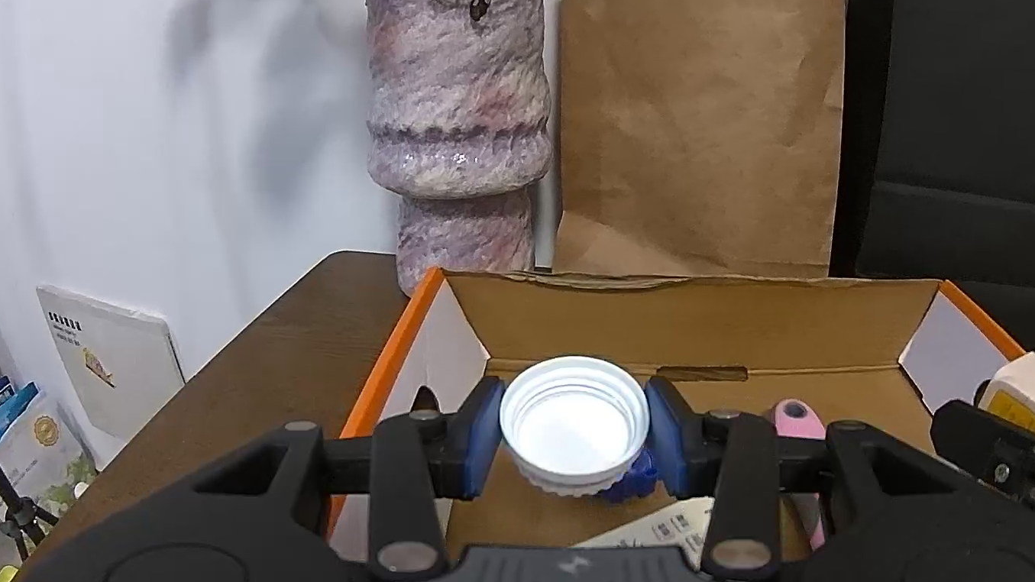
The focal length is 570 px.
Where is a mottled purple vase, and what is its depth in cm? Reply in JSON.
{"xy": [458, 114], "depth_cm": 34.3}
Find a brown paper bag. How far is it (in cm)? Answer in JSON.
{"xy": [700, 66], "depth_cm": 37.2}
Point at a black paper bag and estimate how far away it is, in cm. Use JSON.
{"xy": [997, 83], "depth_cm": 29.4}
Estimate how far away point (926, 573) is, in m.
0.05
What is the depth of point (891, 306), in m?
0.33
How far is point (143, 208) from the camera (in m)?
0.58
